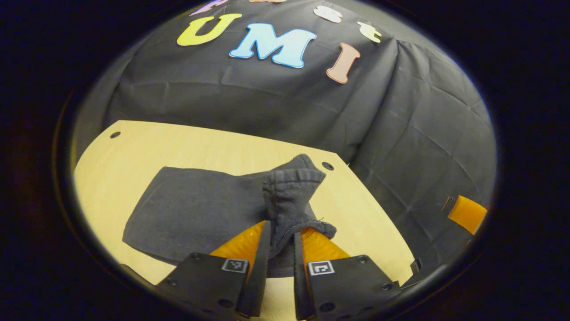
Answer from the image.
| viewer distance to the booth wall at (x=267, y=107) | 57.9 cm |
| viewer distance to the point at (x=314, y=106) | 61.0 cm |
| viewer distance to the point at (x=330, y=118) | 65.3 cm |
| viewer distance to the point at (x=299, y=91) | 55.3 cm |
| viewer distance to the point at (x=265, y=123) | 62.4 cm |
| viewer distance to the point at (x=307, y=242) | 9.5 cm |
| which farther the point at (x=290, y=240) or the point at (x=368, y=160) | the point at (x=368, y=160) |
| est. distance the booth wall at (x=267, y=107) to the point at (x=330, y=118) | 31.6 cm |
